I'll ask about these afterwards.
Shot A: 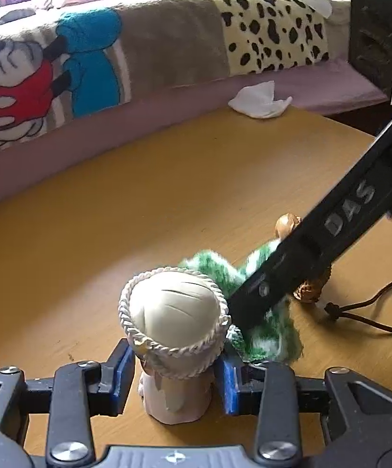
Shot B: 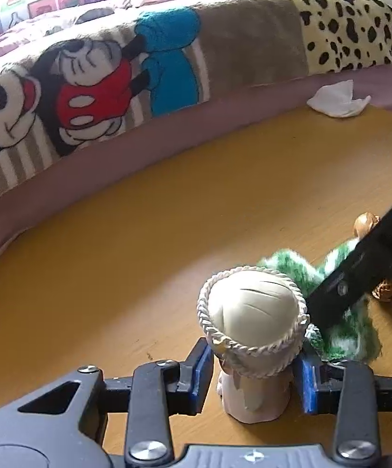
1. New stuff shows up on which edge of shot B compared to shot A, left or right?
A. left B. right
A
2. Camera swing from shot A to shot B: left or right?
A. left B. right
A
